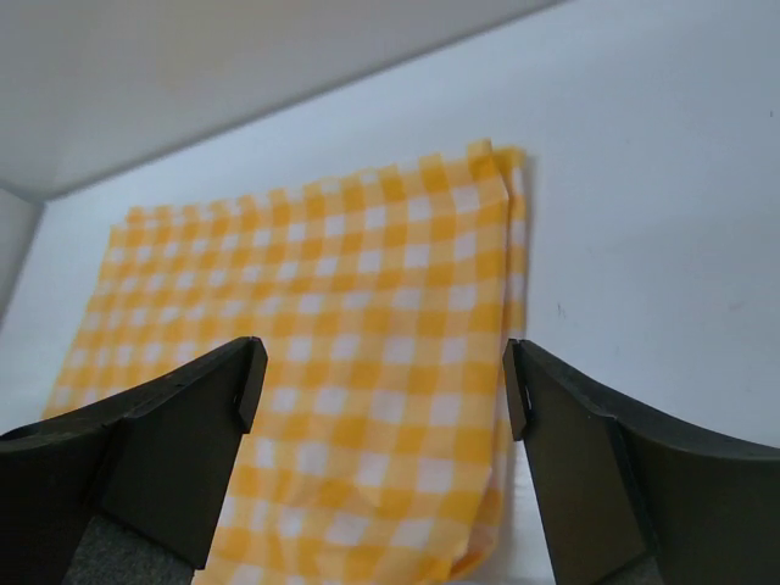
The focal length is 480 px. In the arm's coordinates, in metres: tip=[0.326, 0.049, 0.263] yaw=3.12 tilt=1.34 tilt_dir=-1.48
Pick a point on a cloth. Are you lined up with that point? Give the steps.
Cloth: pixel (374, 279)
Where the gripper would land if it went straight down: (541, 446)
Offset right in the picture ≈ -0.139 m
Offset up in the picture ≈ 0.161 m
Picture right, in the arm's axes = (cos(yaw), sin(yaw)) = (cos(3.12), sin(3.12)) = (-1.000, 0.022)
Picture up, in the arm's axes = (-sin(yaw), cos(yaw)) = (-0.022, -1.000)
Move = offset right · picture right + offset up · picture up = -0.139 · (-1.000, 0.022) + 0.161 · (-0.022, -1.000) = (0.135, -0.164) m
Target = tip + move = (0.326, 0.049) + (0.135, -0.164) = (0.461, -0.115) m
Distance to move = √(0.135² + (-0.164)²) = 0.212 m
Lined up (within 0.02 m)? 0.212 ≥ 0.02, so no
